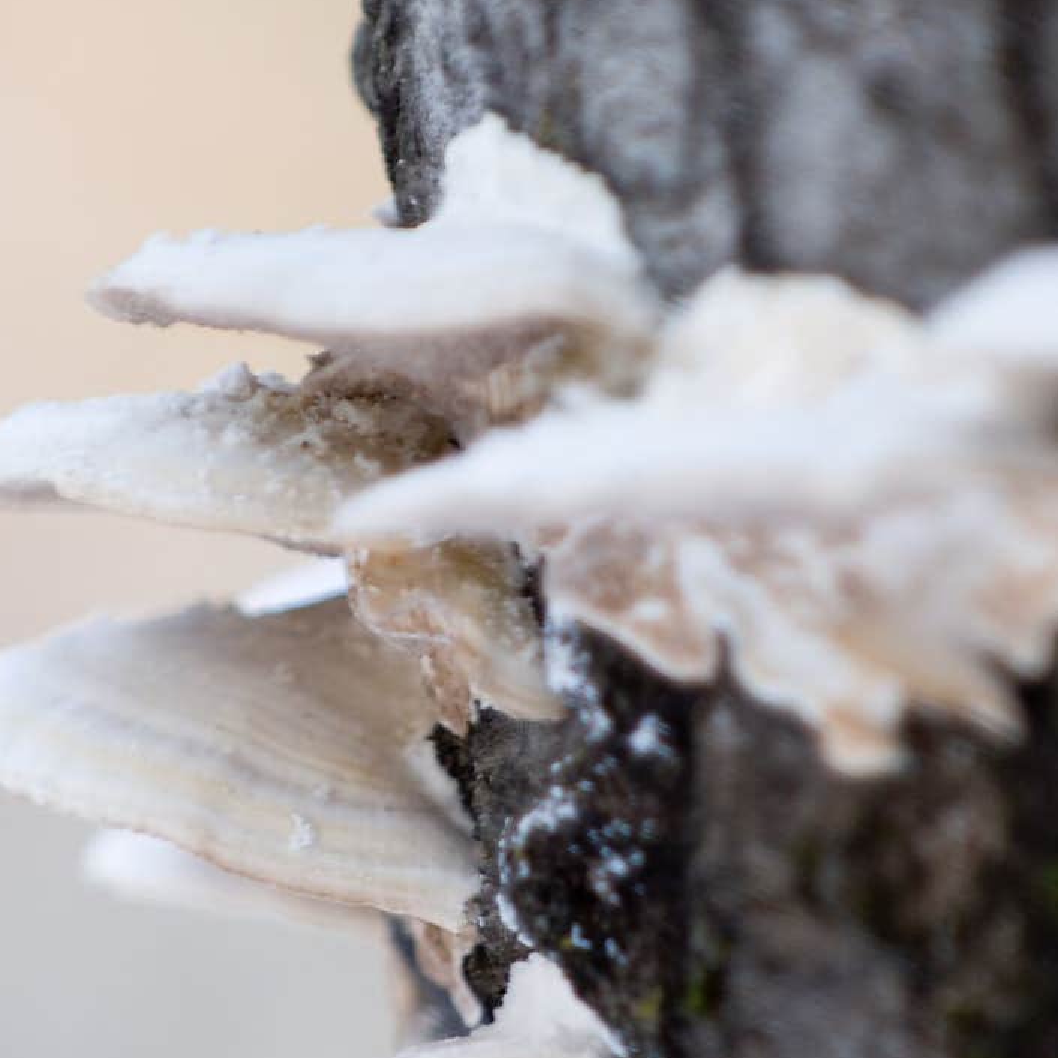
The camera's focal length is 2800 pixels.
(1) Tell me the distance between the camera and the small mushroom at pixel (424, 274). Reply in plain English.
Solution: Roughly 6.7 in from the viewpoint.
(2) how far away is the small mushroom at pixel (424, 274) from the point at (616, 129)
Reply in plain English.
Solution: Best guess: 1.1 in.
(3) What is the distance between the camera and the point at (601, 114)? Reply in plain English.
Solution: 7.6 in or so.
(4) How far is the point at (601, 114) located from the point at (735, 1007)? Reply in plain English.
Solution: 2.5 in or so.
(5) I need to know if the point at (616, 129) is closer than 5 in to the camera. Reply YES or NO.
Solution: NO
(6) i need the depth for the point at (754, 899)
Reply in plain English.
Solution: Maybe 7.5 in.
